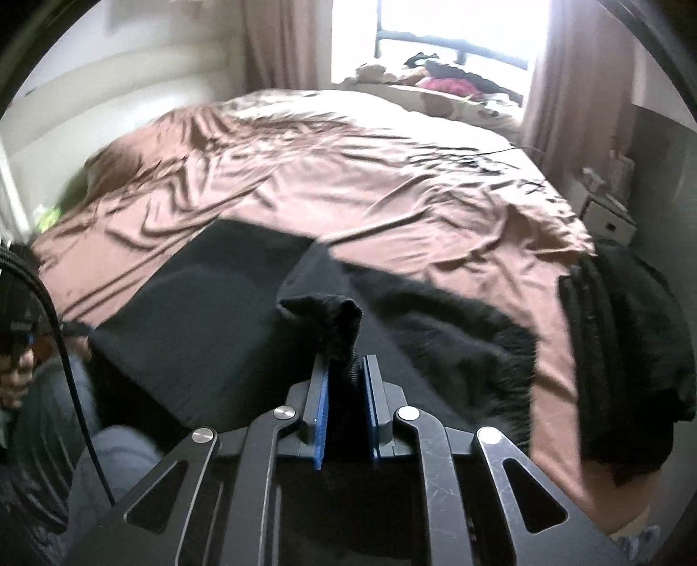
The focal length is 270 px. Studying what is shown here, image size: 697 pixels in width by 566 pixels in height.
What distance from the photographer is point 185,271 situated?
0.900 ft

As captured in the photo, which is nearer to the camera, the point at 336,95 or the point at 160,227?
the point at 160,227

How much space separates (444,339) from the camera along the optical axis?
0.220 meters

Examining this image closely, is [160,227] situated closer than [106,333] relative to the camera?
No

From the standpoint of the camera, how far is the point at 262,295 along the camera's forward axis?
254 mm

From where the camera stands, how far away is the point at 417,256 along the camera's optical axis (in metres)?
0.355

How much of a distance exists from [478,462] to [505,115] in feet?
5.303

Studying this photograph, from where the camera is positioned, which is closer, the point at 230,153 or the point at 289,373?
the point at 289,373

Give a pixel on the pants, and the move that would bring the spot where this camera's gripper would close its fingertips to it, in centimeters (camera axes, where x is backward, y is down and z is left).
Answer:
[209,313], offset (-10.5, -1.9, 12.3)

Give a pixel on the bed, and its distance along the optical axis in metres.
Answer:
(348, 183), 0.535 metres

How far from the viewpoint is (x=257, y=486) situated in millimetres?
48

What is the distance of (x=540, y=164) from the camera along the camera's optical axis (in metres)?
1.098

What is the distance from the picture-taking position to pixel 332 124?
83.5 cm

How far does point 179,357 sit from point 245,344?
60 mm

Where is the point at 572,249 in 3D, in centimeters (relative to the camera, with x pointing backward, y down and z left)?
(-35.0, -7.8, -39.6)

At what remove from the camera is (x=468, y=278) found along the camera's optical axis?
1.073 ft

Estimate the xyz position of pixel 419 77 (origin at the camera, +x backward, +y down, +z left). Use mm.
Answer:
(-1208, -1276, -453)

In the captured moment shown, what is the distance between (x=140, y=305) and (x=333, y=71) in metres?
1.684

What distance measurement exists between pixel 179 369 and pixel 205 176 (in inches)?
22.09
